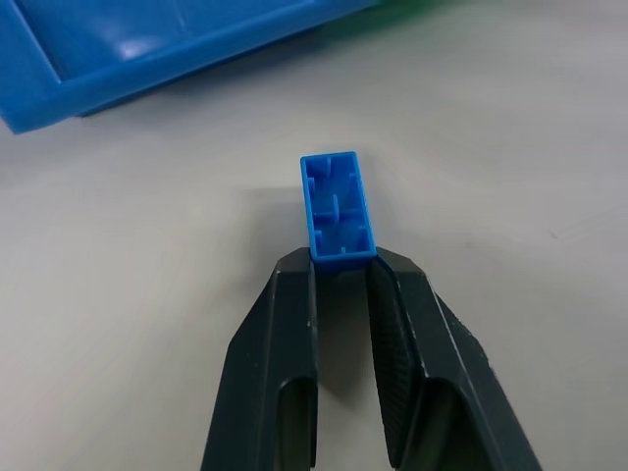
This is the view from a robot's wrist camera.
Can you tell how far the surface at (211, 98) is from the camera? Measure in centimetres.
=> approx. 12.4 centimetres
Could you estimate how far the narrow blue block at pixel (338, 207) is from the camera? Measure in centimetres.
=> approx. 9.9 centimetres
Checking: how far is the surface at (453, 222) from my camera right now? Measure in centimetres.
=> approx. 10.6 centimetres
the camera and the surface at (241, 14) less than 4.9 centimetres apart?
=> no
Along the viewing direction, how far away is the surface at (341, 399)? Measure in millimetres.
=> approx. 82 millimetres
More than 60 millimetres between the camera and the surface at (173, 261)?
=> yes
